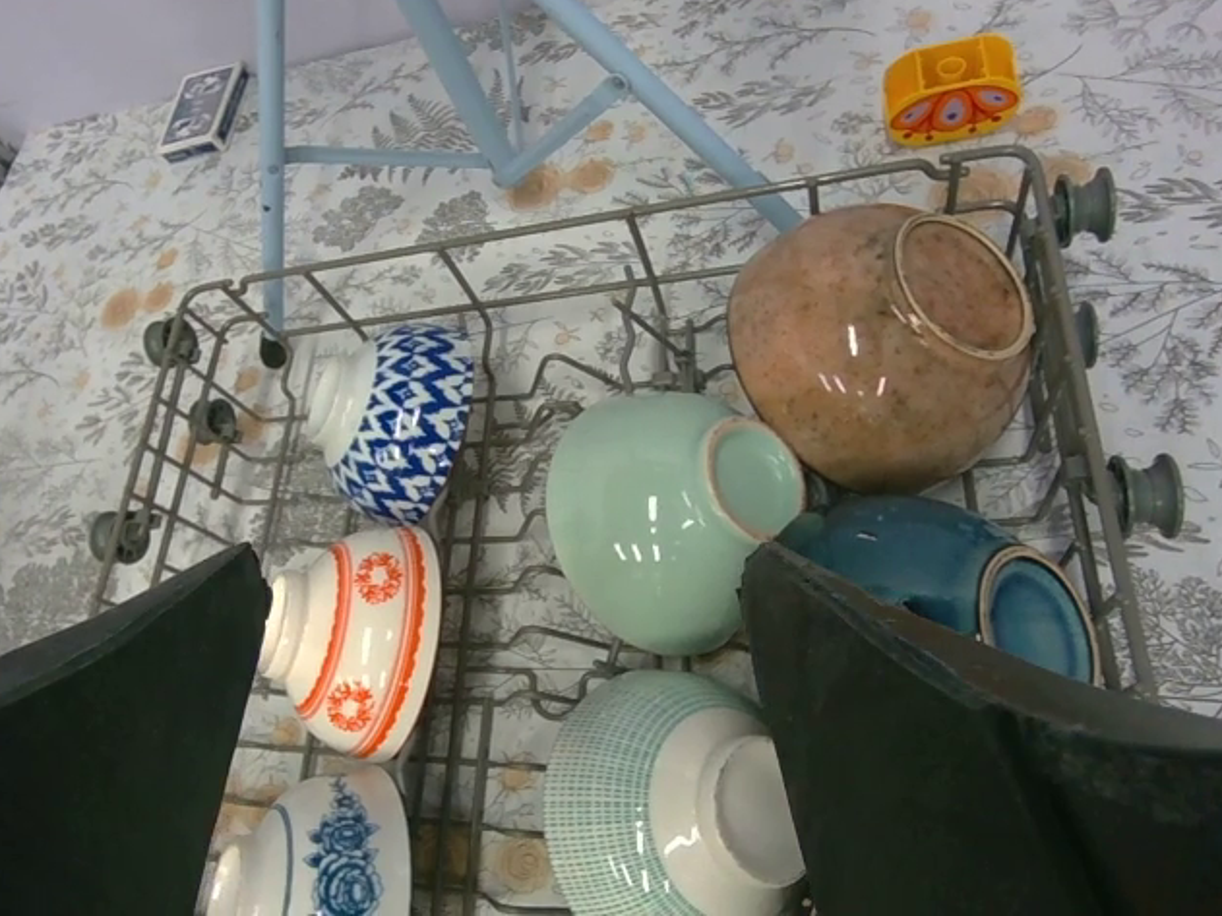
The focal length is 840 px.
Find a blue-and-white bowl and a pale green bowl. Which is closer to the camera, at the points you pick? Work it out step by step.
Blue-and-white bowl: pixel (392, 392), depth ≈ 40.3 cm
Pale green bowl: pixel (676, 485), depth ≈ 32.3 cm
Comparison: 32.3 < 40.3
Answer: pale green bowl
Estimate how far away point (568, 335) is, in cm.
50.2
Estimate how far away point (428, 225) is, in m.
0.586
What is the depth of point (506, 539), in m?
0.457
